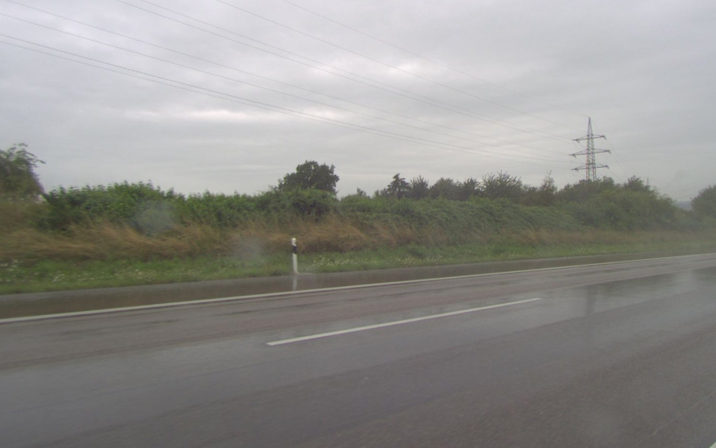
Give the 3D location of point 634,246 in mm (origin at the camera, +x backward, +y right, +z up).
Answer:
(-32837, 19811, -1526)

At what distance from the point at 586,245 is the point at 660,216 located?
21.1 meters

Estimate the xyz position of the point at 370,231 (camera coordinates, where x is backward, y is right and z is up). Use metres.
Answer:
(-21.42, 0.62, -0.32)

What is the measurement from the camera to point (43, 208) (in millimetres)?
15581

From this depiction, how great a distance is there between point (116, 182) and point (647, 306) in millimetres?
17369

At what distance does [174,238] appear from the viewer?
16045 mm

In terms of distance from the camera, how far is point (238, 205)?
64.8 feet

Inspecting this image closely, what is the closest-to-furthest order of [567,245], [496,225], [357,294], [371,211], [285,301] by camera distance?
[285,301], [357,294], [371,211], [496,225], [567,245]

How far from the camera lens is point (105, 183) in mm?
17796

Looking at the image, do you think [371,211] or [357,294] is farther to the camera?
[371,211]

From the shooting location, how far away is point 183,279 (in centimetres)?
1297

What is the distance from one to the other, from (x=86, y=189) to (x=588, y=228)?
31155mm

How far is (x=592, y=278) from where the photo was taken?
1241cm

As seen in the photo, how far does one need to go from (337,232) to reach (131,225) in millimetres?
7390

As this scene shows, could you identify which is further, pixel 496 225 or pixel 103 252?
pixel 496 225

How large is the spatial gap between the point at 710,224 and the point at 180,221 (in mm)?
53738

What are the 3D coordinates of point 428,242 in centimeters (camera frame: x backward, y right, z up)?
(-2245, 335, -86)

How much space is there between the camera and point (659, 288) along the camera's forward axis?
10.1m

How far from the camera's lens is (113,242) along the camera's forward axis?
15278 millimetres

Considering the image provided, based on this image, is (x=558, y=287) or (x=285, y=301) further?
(x=558, y=287)

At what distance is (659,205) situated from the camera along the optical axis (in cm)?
4577

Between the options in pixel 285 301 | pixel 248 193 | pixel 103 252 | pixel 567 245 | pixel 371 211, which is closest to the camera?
pixel 285 301

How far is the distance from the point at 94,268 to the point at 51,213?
324 centimetres
